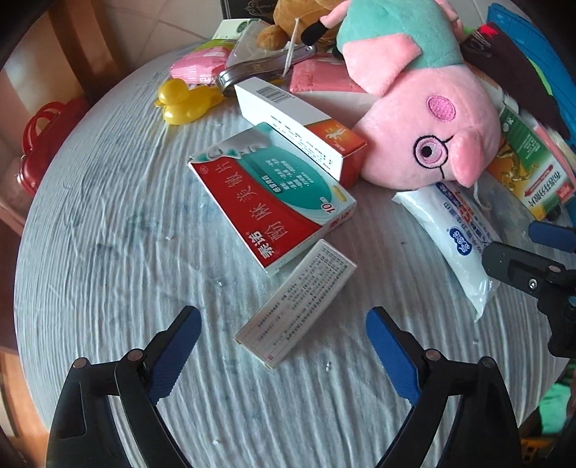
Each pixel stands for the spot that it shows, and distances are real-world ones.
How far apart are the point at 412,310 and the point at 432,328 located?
0.021 metres

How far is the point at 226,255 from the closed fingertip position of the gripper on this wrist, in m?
0.044

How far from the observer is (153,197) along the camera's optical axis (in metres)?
0.154

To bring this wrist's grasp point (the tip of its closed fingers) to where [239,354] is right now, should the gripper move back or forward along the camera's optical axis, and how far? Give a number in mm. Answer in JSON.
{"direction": "back", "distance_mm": 23}

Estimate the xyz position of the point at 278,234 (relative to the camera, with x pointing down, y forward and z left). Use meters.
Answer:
(-0.004, 0.123, 0.004)

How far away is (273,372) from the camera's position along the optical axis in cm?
10.3

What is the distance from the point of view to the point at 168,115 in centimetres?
17.4

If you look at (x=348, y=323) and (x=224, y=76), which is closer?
(x=348, y=323)

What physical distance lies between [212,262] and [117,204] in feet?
0.392

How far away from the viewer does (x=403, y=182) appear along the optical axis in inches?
5.50

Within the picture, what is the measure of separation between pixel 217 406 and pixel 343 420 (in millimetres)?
69

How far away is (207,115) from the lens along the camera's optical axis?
195 mm

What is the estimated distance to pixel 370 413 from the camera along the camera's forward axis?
87mm

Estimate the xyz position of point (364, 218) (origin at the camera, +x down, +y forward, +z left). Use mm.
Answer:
(-15, 140, -53)

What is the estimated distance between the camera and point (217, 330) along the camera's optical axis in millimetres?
113

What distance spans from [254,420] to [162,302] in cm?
8.8

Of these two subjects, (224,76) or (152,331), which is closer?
(152,331)

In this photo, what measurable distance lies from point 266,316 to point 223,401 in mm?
58

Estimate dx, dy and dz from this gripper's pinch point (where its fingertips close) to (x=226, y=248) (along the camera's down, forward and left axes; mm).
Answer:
(-31, 3, 35)

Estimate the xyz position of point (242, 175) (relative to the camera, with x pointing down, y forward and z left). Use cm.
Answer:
(-4.4, 14.1, 2.8)

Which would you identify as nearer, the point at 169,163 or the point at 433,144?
the point at 433,144

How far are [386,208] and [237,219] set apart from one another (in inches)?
3.99

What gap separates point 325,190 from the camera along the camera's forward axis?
0.136 metres

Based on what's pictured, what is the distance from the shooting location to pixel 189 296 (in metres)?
0.121

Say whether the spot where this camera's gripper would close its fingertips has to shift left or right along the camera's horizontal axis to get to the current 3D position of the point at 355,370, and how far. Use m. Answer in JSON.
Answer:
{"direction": "right", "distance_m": 0.038}
